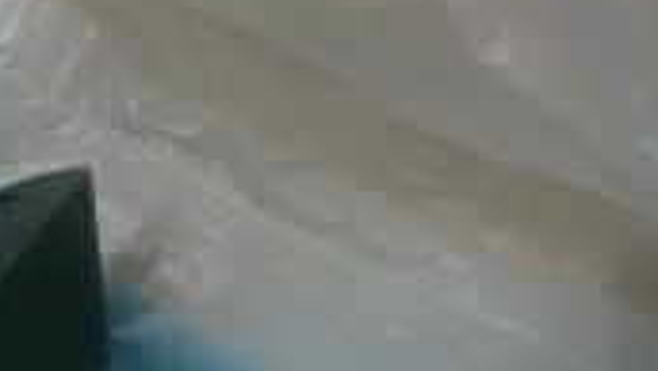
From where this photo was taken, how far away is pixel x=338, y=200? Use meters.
Estimated at 0.100 m.
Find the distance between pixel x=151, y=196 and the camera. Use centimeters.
Its depth is about 10.2 cm.
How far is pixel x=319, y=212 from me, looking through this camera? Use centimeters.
Looks like 10.0 cm.
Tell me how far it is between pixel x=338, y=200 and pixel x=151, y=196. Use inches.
Straight line: 0.9 in.
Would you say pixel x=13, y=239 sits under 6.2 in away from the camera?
Yes.
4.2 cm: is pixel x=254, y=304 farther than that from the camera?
Yes.
